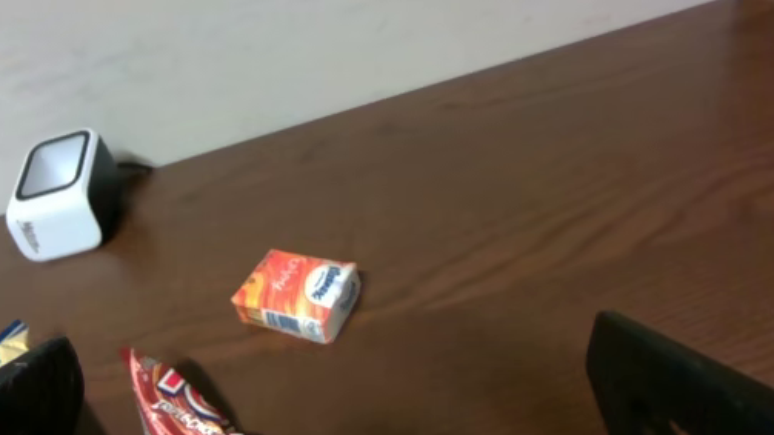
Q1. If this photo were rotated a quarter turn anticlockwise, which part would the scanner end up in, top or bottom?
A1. bottom

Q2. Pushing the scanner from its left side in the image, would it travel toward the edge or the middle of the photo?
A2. the middle

